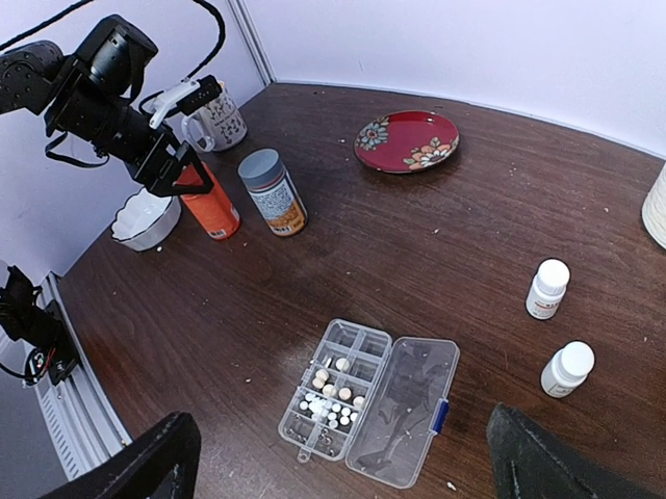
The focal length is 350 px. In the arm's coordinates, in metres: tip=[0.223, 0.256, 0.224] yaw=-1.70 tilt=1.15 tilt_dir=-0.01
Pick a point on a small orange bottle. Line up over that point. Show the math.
Small orange bottle: at (213, 210)
Going straight down, the gripper lands at: (406, 475)
Offset right in the image ≈ -0.215 m
Offset up in the image ≈ 0.318 m
Image right, in the arm's axes = (cos(yaw), sin(yaw)) = (cos(-1.70), sin(-1.70)) = (-0.129, -0.992)
Image up, in the arm's axes = (-sin(yaw), cos(yaw)) = (0.992, -0.129)
Move = offset right · image right + offset up · image up = -0.215 · (-0.129, -0.992) + 0.318 · (0.992, -0.129) = (0.343, 0.172) m
New position = tip + move = (0.223, 0.256) + (0.343, 0.172) = (0.566, 0.428) m
Distance to move = √(0.343² + 0.172²) = 0.384 m
Lined up before the move (within 0.02 m)? 0.384 ≥ 0.02, so no
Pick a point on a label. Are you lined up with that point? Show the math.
Label: at (278, 205)
Going straight down, the gripper lands at: (406, 475)
Offset right in the image ≈ -0.116 m
Offset up in the image ≈ 0.293 m
Image right, in the arm's axes = (cos(yaw), sin(yaw)) = (cos(-1.70), sin(-1.70)) = (-0.129, -0.992)
Image up, in the arm's axes = (-sin(yaw), cos(yaw)) = (0.992, -0.129)
Move = offset right · image right + offset up · image up = -0.116 · (-0.129, -0.992) + 0.293 · (0.992, -0.129) = (0.306, 0.077) m
New position = tip + move = (0.223, 0.256) + (0.306, 0.077) = (0.529, 0.333) m
Distance to move = √(0.306² + 0.077²) = 0.316 m
Lined up (within 0.02 m)? 0.316 ≥ 0.02, so no
